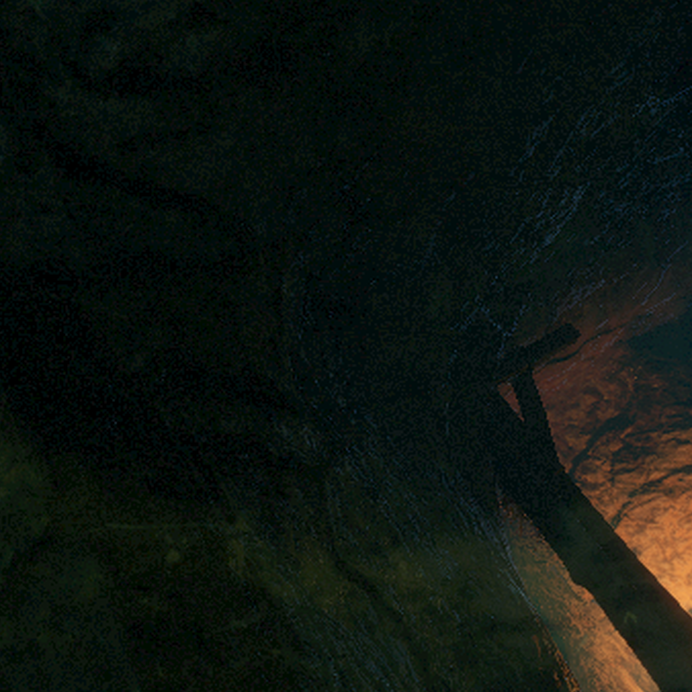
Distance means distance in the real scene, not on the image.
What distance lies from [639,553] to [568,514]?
5.14m

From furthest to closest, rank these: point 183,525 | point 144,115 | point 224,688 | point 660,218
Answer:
point 660,218
point 144,115
point 183,525
point 224,688

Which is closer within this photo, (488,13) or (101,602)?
(101,602)

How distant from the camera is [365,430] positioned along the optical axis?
16.4 feet

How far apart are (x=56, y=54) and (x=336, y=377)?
115 inches

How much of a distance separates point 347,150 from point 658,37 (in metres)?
2.45

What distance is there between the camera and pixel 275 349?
4031mm

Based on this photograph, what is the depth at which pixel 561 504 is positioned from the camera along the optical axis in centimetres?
595

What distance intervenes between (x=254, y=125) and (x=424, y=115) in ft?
3.92

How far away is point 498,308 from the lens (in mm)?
6456

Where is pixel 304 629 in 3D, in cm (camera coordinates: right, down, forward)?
(-18, 121, 278)

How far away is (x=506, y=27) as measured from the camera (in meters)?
3.87

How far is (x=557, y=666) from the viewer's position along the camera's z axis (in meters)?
4.58

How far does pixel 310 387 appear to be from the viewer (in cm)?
474

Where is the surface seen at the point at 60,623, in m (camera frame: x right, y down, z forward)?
(-1.07, 1.03, 2.40)

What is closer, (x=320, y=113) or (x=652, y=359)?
(x=320, y=113)

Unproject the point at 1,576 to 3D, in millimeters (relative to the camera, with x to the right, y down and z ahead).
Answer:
(-1383, 922, 2572)

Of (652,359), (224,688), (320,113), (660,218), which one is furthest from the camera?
(652,359)

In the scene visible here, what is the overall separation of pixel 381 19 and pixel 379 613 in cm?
311

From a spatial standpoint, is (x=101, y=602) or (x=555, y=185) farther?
(x=555, y=185)

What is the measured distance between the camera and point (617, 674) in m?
9.42

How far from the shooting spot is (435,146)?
4.35 metres

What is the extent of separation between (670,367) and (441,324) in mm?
6016
